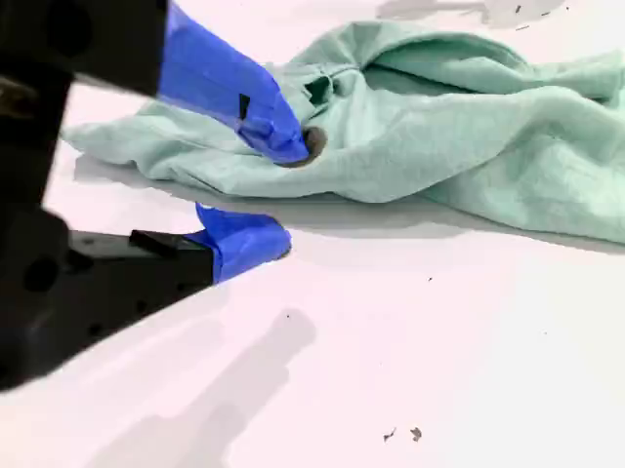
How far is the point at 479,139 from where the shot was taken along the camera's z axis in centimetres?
16.6
